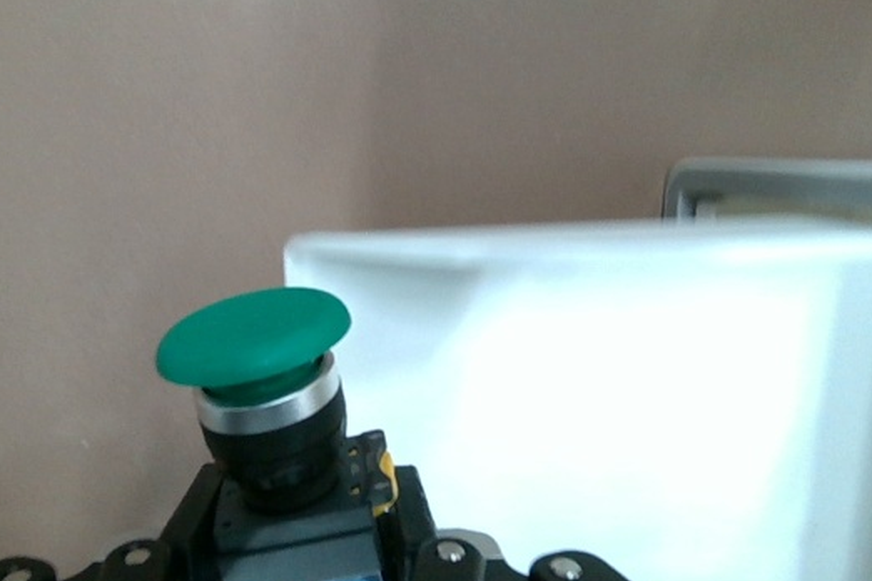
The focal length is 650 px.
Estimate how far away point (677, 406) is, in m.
0.267
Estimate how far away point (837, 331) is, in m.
0.260
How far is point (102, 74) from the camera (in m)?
0.264
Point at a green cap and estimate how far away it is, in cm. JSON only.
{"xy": [253, 349], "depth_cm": 11.9}
